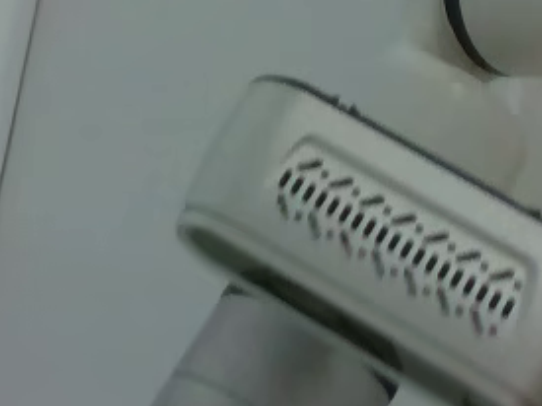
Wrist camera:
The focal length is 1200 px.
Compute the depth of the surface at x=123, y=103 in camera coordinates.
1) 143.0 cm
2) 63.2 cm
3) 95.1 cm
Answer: 3) 95.1 cm
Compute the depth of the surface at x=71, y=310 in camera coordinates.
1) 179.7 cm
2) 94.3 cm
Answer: 2) 94.3 cm
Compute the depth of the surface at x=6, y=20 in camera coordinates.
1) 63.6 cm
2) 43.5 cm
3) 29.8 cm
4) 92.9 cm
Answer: 4) 92.9 cm
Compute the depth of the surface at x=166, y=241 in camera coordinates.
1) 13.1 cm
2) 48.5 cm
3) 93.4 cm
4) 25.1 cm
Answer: 3) 93.4 cm
